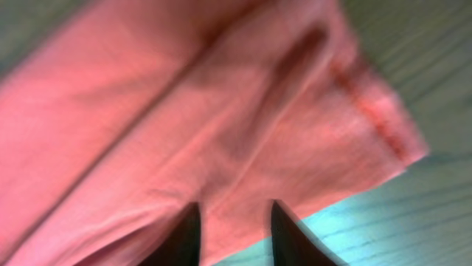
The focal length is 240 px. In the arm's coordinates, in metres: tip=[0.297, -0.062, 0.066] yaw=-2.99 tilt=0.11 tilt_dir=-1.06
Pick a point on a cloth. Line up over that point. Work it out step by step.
Cloth: at (210, 102)
Where the gripper would land: (238, 145)
Gap right in the image ≈ -0.019 m
Gap up in the image ≈ 0.031 m
Image right, in the arm's axes = (cos(yaw), sin(yaw)) = (cos(-2.99), sin(-2.99)) = (-0.989, -0.151)
Image up, in the arm's axes = (-sin(yaw), cos(yaw)) = (0.151, -0.989)
Move = gap right · image right + gap up · image up = -0.019 · (-0.989, -0.151) + 0.031 · (0.151, -0.989) = (0.023, -0.028) m
Goal = tip + move = (0.297, -0.062) + (0.023, -0.028) = (0.320, -0.090) m
Distance to move = √(0.023² + (-0.028)²) = 0.036 m
Already lined up (within 0.02 m)? 0.036 ≥ 0.02, so no
